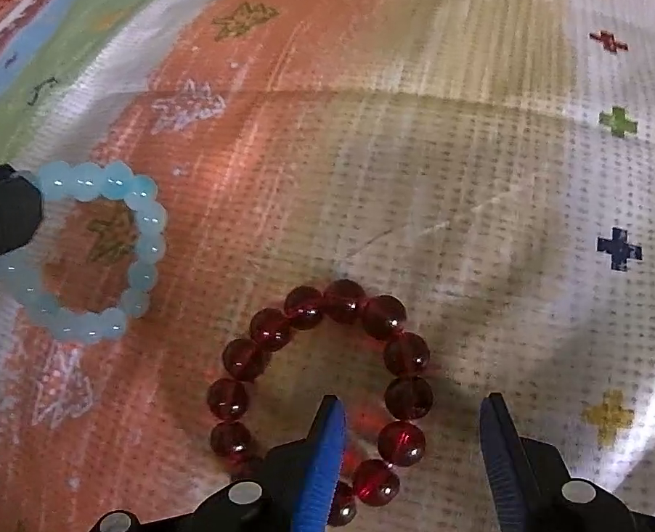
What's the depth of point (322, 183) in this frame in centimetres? approximately 15.9 centimeters
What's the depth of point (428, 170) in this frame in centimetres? approximately 15.0 centimeters
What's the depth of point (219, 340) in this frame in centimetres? approximately 14.3 centimeters
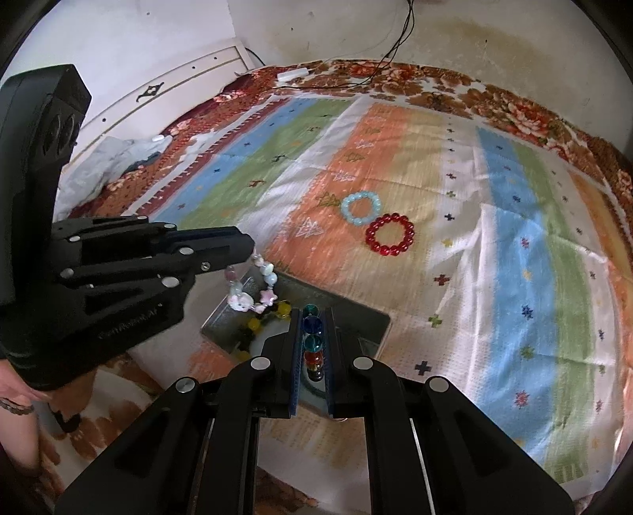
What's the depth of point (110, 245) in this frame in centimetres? approximately 9.7 centimeters
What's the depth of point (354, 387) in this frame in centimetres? approximately 7.0 centimeters
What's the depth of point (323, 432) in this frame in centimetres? approximately 18.0 centimeters
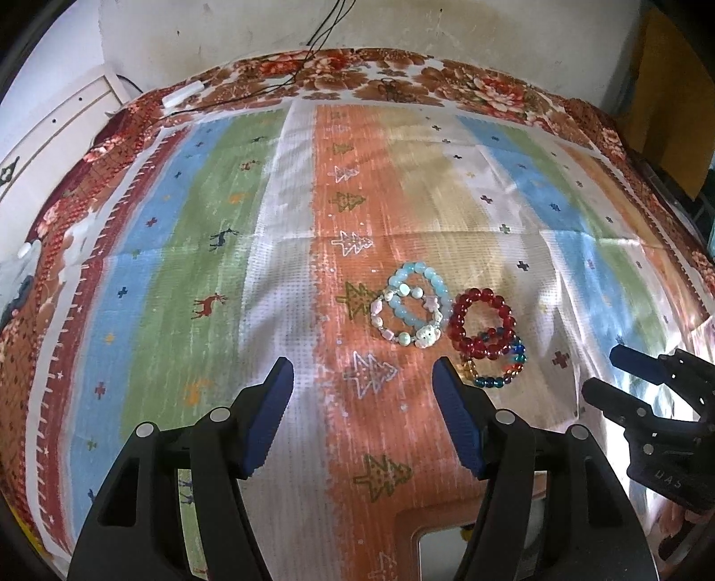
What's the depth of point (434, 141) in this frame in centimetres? approximately 41.7 centimeters
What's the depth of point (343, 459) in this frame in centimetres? approximately 16.9 centimeters
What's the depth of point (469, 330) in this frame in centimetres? approximately 23.2 centimeters
